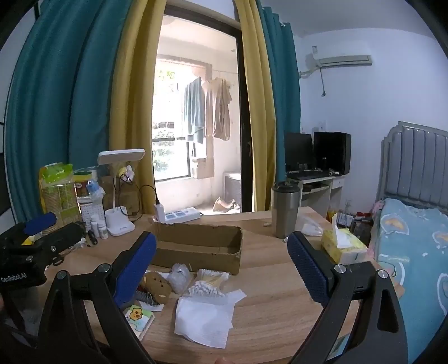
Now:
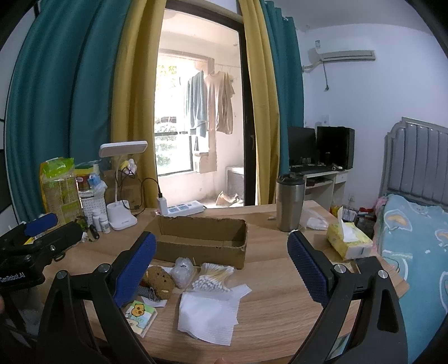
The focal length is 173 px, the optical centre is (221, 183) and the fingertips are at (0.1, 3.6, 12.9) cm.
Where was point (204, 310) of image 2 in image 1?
[200, 315]
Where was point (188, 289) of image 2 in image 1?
[184, 294]
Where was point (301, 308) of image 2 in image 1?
[295, 313]
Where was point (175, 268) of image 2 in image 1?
[172, 274]
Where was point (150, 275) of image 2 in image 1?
[148, 281]
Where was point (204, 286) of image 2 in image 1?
[200, 291]
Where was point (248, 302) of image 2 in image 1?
[243, 306]
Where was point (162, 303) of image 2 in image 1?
[160, 308]
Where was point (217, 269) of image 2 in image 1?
[213, 275]
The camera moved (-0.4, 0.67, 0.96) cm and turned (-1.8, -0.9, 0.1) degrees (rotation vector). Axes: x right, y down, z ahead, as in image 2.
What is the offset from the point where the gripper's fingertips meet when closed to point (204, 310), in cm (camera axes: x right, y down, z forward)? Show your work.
In image 1: (200, 315)
Lens distortion: too large to triangulate
Depth by eye: about 23.7 cm
Right of the camera: about -2.9 cm
Down from the camera: about 22.0 cm
Offset = (right, down, depth) - fingertips = (-2.9, 22.0, 23.7) - (0.1, 3.6, 12.9) = (-3.0, 18.4, 10.8) cm
Would the fingertips close on that exact spot? no
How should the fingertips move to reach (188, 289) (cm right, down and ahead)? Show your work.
In image 1: (184, 294)
Lens distortion: too large to triangulate
Depth by eye: about 27.7 cm
Right of the camera: about -6.3 cm
Down from the camera: about 20.1 cm
Offset = (right, down, depth) - fingertips = (-6.3, 20.1, 27.7) - (0.1, 3.6, 12.9) = (-6.4, 16.5, 14.8) cm
Would the fingertips close on that exact spot? no
